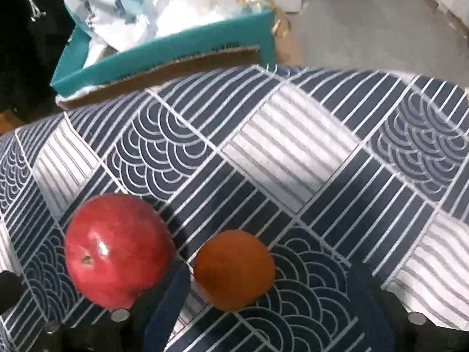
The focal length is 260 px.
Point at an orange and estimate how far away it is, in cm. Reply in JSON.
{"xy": [234, 267], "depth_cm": 12.5}
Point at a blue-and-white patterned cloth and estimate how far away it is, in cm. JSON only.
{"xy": [340, 168], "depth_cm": 17.4}
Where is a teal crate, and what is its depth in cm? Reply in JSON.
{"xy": [246, 30], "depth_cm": 28.0}
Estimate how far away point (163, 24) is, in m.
0.28
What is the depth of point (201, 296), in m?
0.16
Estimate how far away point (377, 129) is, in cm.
17.3
